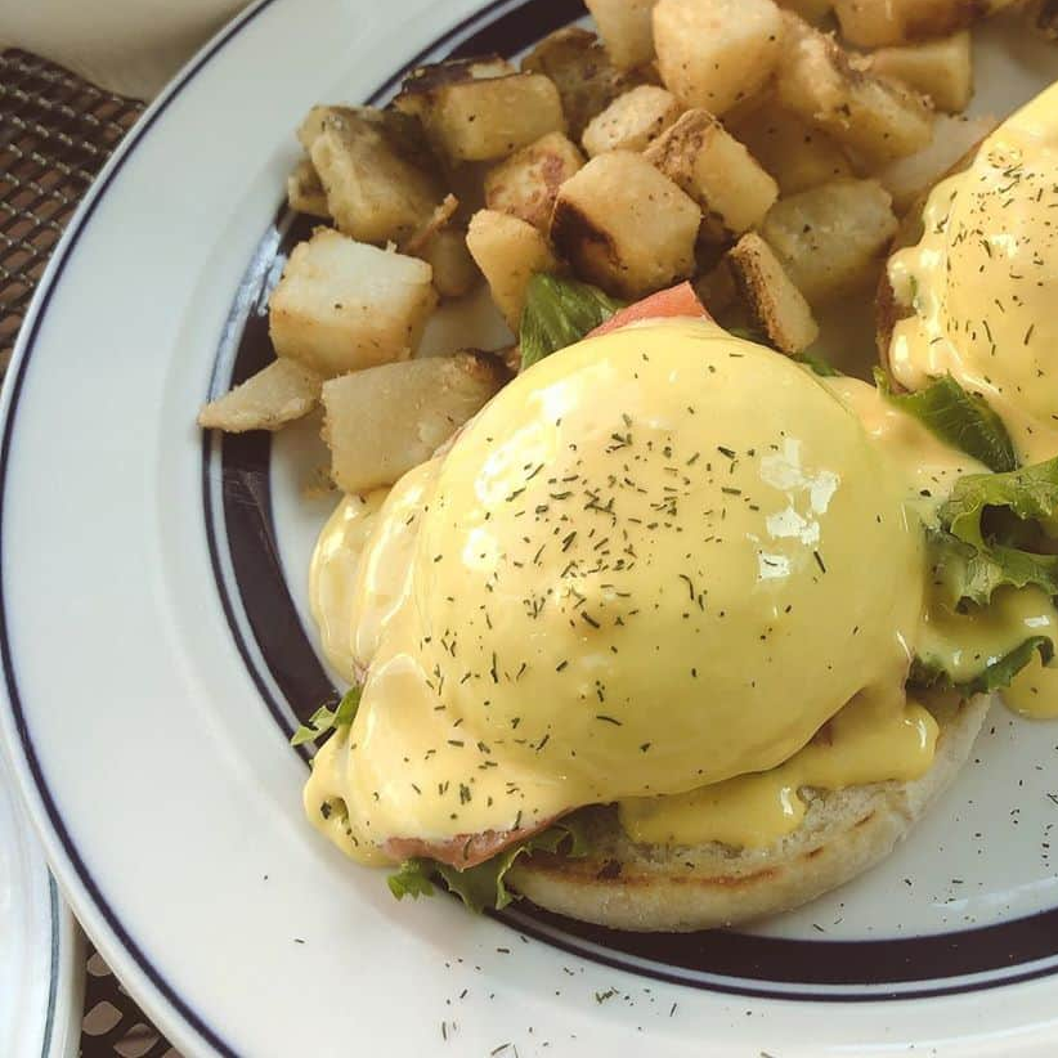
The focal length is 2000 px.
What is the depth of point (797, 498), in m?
0.271
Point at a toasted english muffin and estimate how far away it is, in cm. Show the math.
Pixel: (736, 870)
Edges: (533, 900), (967, 762)
Apparent span = √((967 − 533)² + (900 − 762)²) = 455 px
Real span ≈ 6.3 cm
Depth = focal length × real span ÷ apparent span = 2000 × 6.3 ÷ 455 = 27.7 cm
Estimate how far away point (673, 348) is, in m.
0.281
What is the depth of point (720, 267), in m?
0.334
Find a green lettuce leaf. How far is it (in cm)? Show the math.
Pixel: (485, 873)
Edges: (393, 896), (587, 839)
Apparent span = √((587 − 393)² + (896 − 839)²) = 202 px
Real span ≈ 2.8 cm
Depth = focal length × real span ÷ apparent span = 2000 × 2.8 ÷ 202 = 27.7 cm
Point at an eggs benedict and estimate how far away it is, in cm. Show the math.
Pixel: (660, 637)
Edges: (322, 726), (1049, 559)
Apparent span = √((1049 − 322)² + (726 − 559)²) = 746 px
Real span ≈ 10.2 cm
Depth = focal length × real span ÷ apparent span = 2000 × 10.2 ÷ 746 = 27.3 cm
